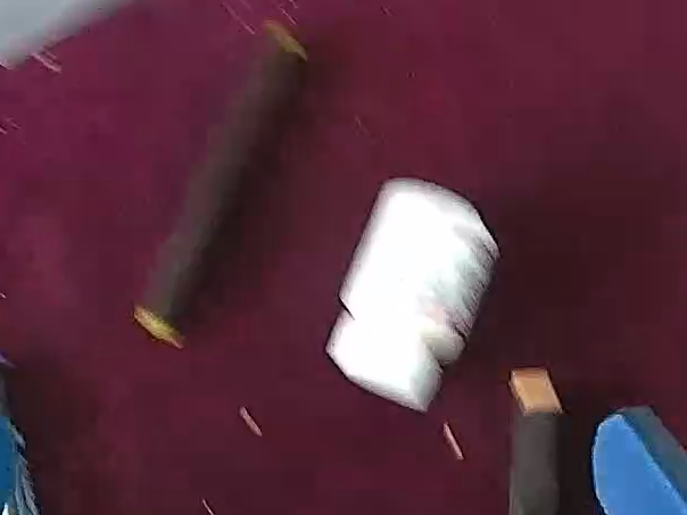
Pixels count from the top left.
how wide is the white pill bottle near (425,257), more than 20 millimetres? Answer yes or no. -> yes
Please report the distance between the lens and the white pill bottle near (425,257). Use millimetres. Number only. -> 244
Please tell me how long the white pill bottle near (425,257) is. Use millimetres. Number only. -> 75
